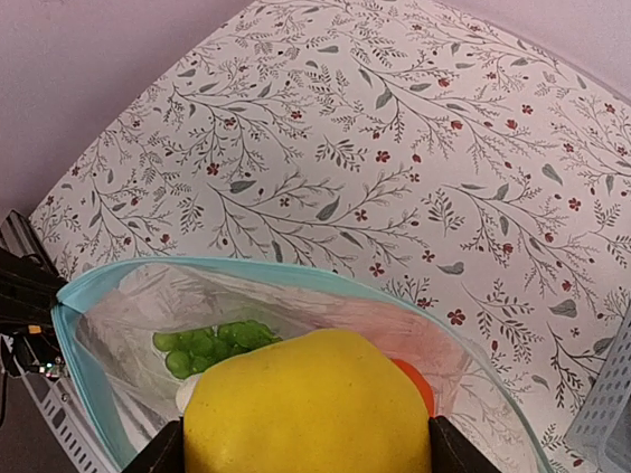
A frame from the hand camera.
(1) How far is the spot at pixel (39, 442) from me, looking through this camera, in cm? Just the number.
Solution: 34.9
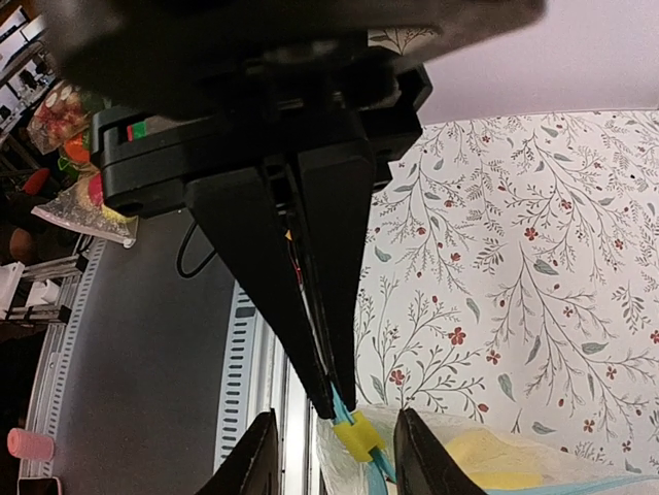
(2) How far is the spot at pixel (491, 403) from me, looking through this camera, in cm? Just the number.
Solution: 30.2
